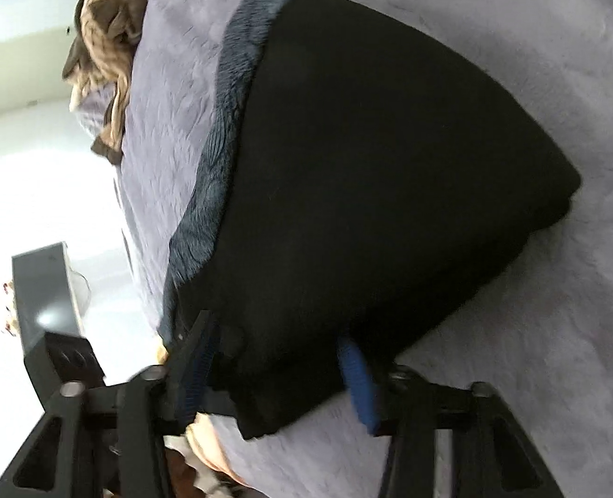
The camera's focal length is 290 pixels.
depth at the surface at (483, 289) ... 9.0 centimeters
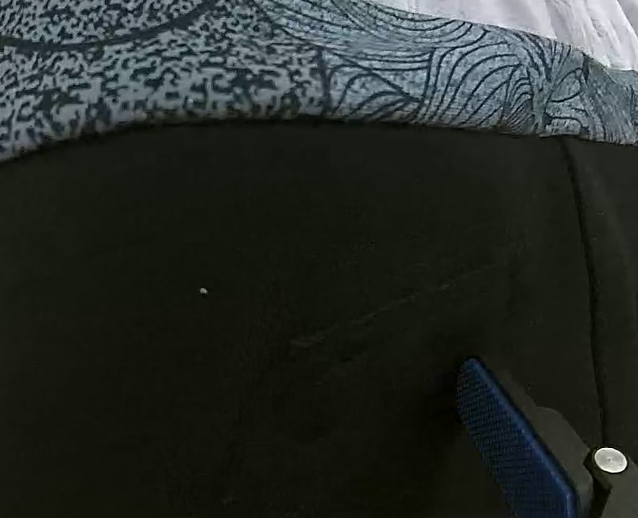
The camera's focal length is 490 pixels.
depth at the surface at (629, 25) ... 31.6 centimeters
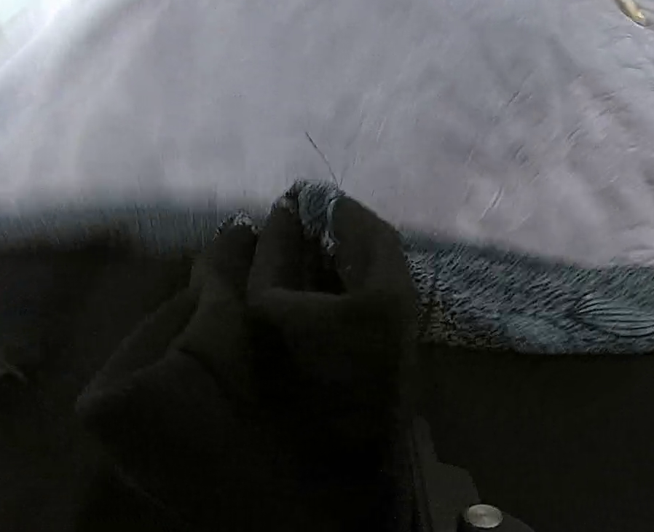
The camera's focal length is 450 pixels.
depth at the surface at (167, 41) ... 34.5 centimeters
